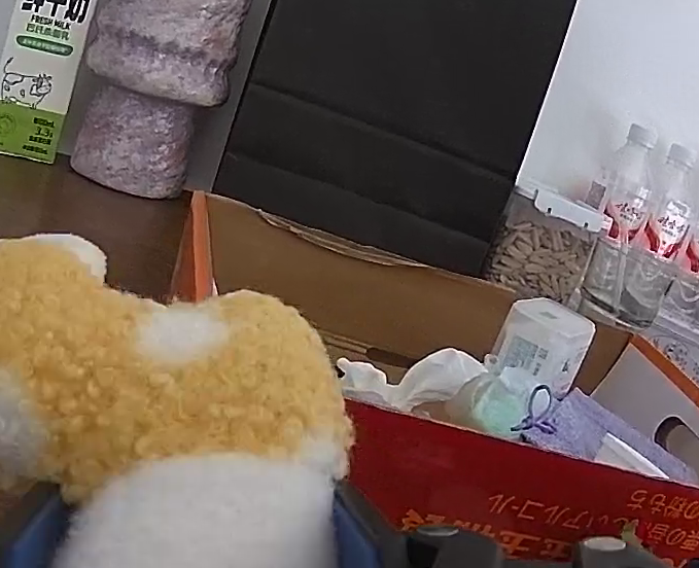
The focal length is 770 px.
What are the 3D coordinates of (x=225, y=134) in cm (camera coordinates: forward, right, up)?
(69.9, -11.2, 14.0)

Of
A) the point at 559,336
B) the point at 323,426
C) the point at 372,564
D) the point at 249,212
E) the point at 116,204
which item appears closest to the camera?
the point at 372,564

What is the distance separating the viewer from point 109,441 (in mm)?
127

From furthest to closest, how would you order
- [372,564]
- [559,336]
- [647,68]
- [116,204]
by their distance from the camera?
[647,68]
[116,204]
[559,336]
[372,564]

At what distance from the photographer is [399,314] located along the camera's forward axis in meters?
0.49

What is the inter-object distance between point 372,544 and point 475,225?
0.60 metres

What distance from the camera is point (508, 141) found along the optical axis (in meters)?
0.67

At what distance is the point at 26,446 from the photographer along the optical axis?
0.13 metres

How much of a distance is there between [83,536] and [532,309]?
0.34 metres

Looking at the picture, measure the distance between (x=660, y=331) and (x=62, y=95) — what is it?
2.012 ft

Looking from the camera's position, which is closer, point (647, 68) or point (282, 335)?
point (282, 335)

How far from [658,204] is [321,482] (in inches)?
29.59

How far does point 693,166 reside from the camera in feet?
2.63

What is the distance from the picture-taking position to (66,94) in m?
0.64

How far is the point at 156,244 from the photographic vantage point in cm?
55.6

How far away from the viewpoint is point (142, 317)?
0.475 ft

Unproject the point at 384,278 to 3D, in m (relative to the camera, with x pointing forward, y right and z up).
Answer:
(0.479, 0.022, 0.004)

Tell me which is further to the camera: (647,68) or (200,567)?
(647,68)

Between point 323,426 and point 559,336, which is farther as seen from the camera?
point 559,336

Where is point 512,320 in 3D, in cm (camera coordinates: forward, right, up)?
(41.5, 9.0, -1.9)

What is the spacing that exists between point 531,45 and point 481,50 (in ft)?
0.15

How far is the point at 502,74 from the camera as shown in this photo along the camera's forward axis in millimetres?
656
